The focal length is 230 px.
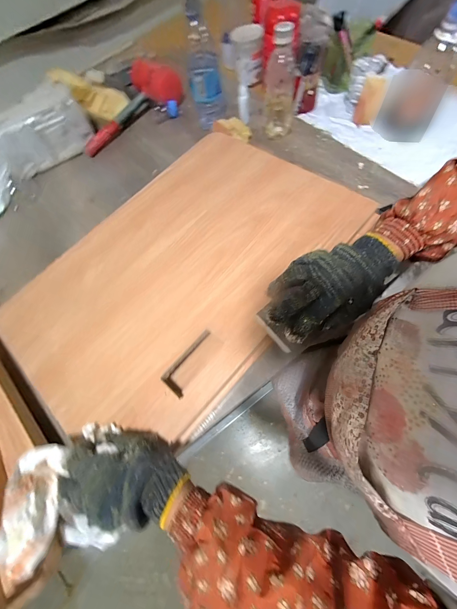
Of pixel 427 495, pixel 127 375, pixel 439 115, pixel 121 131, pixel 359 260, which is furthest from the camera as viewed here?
pixel 121 131

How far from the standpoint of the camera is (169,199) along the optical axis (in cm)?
46.5

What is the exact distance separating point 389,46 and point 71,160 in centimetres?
89.5

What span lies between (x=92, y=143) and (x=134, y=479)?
2.418 ft

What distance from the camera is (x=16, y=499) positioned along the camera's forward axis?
22.8cm

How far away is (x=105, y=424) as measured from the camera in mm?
296

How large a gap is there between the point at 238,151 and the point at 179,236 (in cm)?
21.8

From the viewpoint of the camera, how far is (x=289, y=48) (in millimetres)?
452

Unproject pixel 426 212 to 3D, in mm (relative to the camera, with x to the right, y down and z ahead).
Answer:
(223, -100, 264)

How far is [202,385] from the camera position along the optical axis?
0.31m

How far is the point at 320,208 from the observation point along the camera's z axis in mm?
415

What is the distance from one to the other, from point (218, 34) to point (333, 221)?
855 mm

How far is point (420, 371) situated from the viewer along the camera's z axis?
17.2 cm

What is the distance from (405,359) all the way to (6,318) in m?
0.56

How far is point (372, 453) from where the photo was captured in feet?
0.60

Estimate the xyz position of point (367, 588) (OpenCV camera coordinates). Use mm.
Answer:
(110, 226, 160)

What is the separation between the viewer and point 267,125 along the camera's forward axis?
0.56m

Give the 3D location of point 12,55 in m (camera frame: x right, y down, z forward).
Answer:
(-0.637, -0.724, 0.774)

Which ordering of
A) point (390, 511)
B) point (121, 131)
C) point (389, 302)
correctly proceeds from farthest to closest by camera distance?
point (121, 131)
point (389, 302)
point (390, 511)

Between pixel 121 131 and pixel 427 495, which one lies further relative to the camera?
pixel 121 131

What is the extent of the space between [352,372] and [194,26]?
26.23 inches

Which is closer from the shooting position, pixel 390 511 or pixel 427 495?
pixel 427 495

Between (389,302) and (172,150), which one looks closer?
(389,302)
